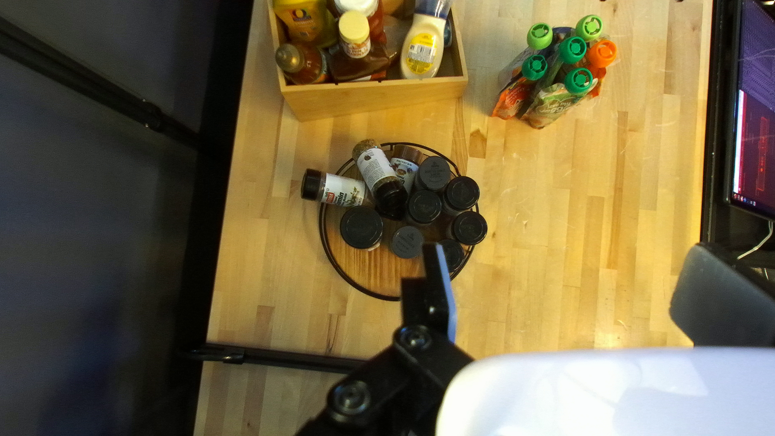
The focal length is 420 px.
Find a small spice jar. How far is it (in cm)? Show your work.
Position in the image: (359, 224)
Opposite edges: (340, 223), (382, 231)
Apparent size = √((382 - 340)² + (231 - 223)²) = 43 px
Actual size ≈ 5.4 cm
Distance from the camera = focal length × actual size / apparent size = 420 × 5.4 / 43 = 52.7 cm
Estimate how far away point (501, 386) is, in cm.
7.4
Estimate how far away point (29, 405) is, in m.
0.53
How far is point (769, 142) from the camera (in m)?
0.73
